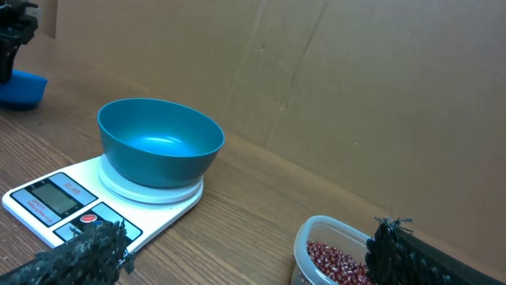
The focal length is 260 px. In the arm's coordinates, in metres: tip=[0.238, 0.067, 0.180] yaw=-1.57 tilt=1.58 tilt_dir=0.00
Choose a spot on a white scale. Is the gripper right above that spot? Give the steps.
White scale: pixel (83, 194)
Going straight down, the gripper lands: below the picture
Offset right in the picture ~ -0.148 m
Offset up in the picture ~ 0.176 m
Picture right, in the arm's axes = (cos(yaw), sin(yaw)) = (cos(-1.57), sin(-1.57)) = (0.001, -1.000)
Picture up, in the arm's axes = (-sin(yaw), cos(yaw)) = (1.000, 0.001)
Move = offset right * picture right + offset up * picture up = -0.148 * (0.001, -1.000) + 0.176 * (1.000, 0.001) = (0.176, 0.148) m
Goal = tip + move = (0.238, 0.067) + (0.176, 0.148) = (0.414, 0.215) m
Distance to move = sqrt(0.176**2 + 0.148**2) = 0.230 m
Lined up (within 0.02 m)? 0.230 >= 0.02, so no
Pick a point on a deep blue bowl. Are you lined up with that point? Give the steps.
Deep blue bowl: pixel (164, 139)
Going straight down, the gripper lands: below the picture
Offset right in the picture ~ -0.101 m
Offset up in the picture ~ 0.313 m
Picture right, in the arm's axes = (cos(yaw), sin(yaw)) = (cos(-1.57), sin(-1.57)) = (0.001, -1.000)
Picture up, in the arm's axes = (-sin(yaw), cos(yaw)) = (1.000, 0.001)
Move = offset right * picture right + offset up * picture up = -0.101 * (0.001, -1.000) + 0.313 * (1.000, 0.001) = (0.313, 0.101) m
Goal = tip + move = (0.238, 0.067) + (0.313, 0.101) = (0.551, 0.168) m
Distance to move = sqrt(0.313**2 + 0.101**2) = 0.329 m
Lined up (within 0.02 m)? 0.329 >= 0.02, so no
